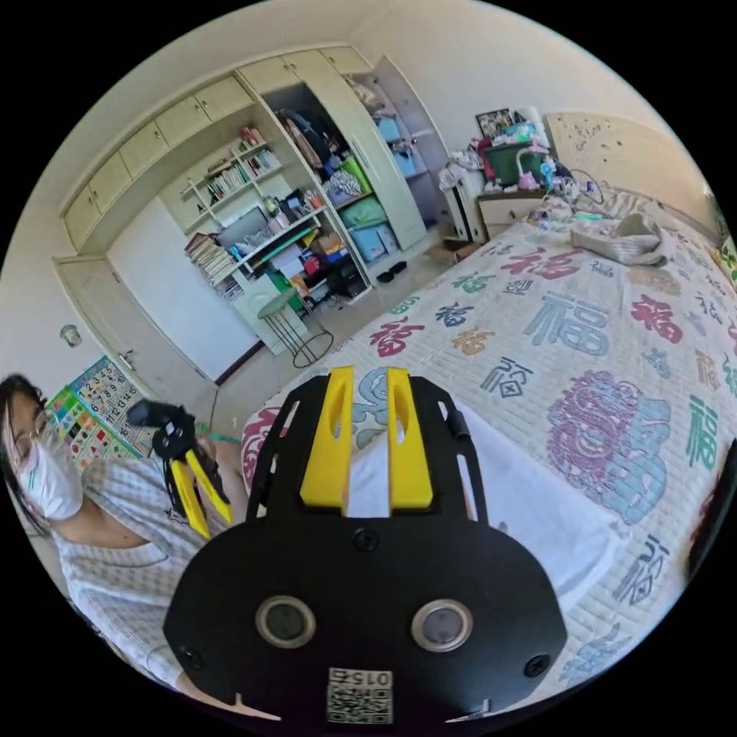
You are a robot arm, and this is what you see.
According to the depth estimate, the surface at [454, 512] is 53mm from the camera.
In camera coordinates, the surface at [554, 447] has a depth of 195mm.
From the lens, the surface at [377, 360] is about 485mm away.
